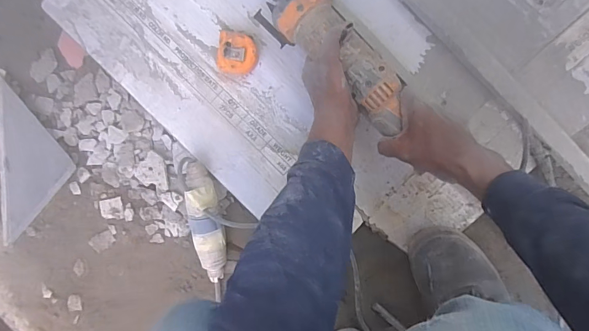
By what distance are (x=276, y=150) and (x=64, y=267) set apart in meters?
0.430

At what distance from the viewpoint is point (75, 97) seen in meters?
0.639

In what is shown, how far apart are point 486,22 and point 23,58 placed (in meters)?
0.720

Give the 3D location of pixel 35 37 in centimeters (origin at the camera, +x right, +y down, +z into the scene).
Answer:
(-42.6, -21.0, 63.9)

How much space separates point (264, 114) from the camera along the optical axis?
587 millimetres

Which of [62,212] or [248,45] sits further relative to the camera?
[62,212]

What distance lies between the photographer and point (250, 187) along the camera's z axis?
0.588 m

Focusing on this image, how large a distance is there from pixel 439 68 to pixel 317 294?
413mm

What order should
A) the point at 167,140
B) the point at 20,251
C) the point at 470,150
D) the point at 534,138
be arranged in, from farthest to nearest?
the point at 20,251, the point at 167,140, the point at 534,138, the point at 470,150

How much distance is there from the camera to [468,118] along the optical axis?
565 mm

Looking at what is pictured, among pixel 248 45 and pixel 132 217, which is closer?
pixel 248 45

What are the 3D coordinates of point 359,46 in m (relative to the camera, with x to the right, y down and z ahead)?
(0.081, -0.147, 0.480)

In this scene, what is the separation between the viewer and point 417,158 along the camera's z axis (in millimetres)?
452

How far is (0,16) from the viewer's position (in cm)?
64.7

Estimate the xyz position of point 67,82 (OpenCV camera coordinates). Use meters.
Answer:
(-0.376, -0.137, 0.643)

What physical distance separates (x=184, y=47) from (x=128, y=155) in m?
0.199

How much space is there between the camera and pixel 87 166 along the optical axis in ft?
2.124

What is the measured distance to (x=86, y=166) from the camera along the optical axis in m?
0.647

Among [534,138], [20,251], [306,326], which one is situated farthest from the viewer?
[20,251]

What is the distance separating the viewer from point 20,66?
0.647m

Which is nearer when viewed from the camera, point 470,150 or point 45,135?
point 470,150

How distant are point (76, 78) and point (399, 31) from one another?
1.712 ft

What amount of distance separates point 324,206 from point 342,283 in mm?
68
